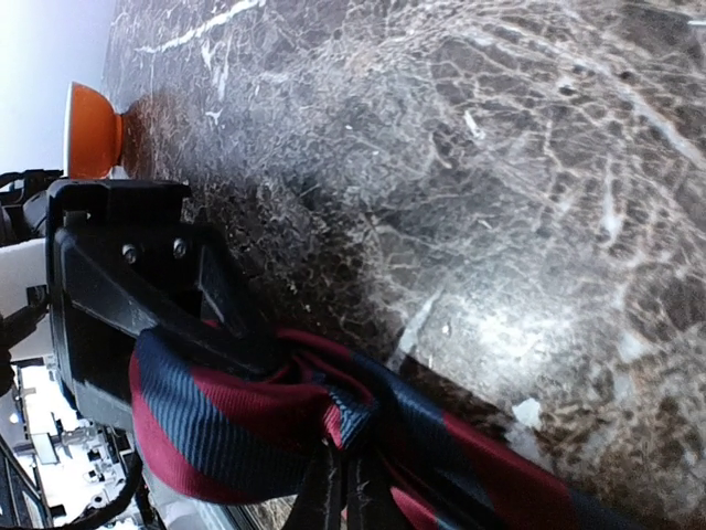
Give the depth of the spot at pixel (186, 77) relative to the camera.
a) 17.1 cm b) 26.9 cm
a
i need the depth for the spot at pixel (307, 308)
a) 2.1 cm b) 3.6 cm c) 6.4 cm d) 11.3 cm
d
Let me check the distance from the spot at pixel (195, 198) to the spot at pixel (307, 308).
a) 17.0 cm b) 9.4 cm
b
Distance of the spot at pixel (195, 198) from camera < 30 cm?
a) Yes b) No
a
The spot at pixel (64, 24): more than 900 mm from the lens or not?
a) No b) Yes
a
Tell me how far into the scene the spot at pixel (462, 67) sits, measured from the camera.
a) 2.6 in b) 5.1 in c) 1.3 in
a
